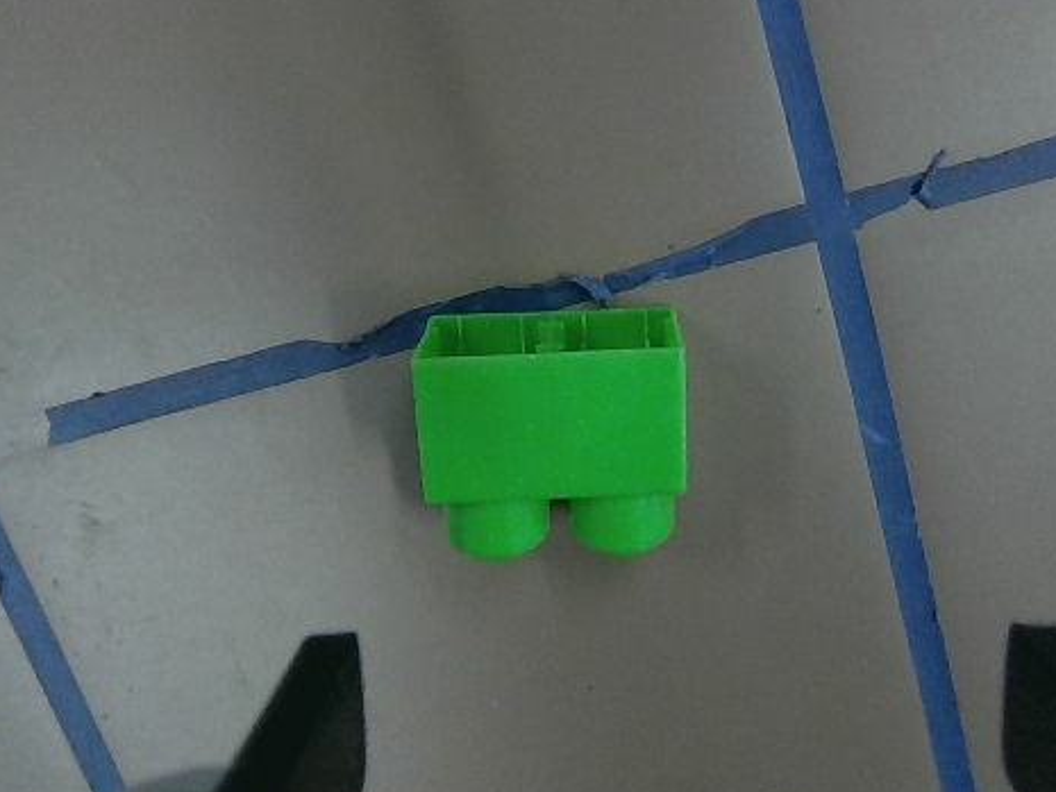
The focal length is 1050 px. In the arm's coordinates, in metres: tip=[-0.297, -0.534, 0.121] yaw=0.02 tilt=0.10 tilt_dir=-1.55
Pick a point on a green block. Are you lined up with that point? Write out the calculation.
Green block: at (548, 434)
Where the gripper would land: (652, 453)
Offset right in the picture ≈ -0.024 m
Offset up in the picture ≈ 0.004 m
Picture right, in the arm's axes = (cos(yaw), sin(yaw)) = (cos(0.02), sin(0.02)) = (1.000, 0.020)
Picture up, in the arm's axes = (-sin(yaw), cos(yaw)) = (-0.020, 1.000)
Move = offset right × picture right + offset up × picture up = -0.024 × (1.000, 0.020) + 0.004 × (-0.020, 1.000) = (-0.024, 0.004) m
New position = tip + move = (-0.297, -0.534) + (-0.024, 0.004) = (-0.321, -0.530) m
Distance to move = √((-0.024)² + 0.004²) = 0.024 m
Lined up (within 0.02 m)? 0.024 ≥ 0.02, so no
